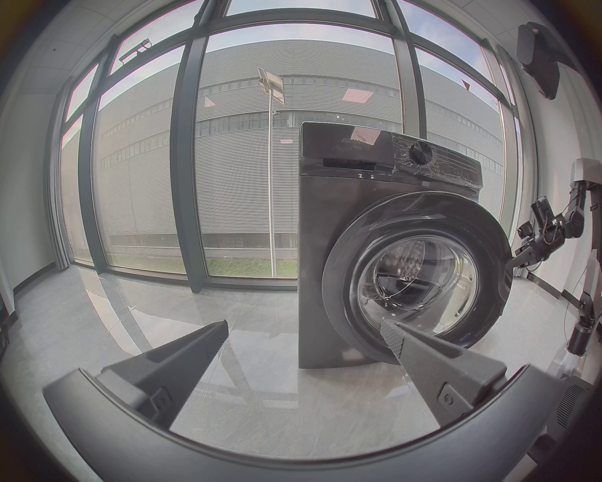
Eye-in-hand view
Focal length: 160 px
1. What's the range from the camera to the machine located at (338, 219)?
36.9 cm
2. please estimate depth for the spot at (175, 269)
113.4 cm
3. Compute the depth of the spot at (241, 152) in camera coordinates.
90.6 cm
4. quick check: the spot at (368, 227) or the spot at (279, 207) closer to cam?
The spot at (368, 227)
5. Determine whether the spot at (288, 157) is located at a distance greater than 200 cm from the camera.
No
6. What's the 3D distance the spot at (241, 152) to the machine located at (338, 219)?
86.5 cm
7. Work out how far the spot at (278, 155) is from the camera's viewpoint.
91.6 cm
8. Let me know the depth of the spot at (284, 125).
85.8 cm
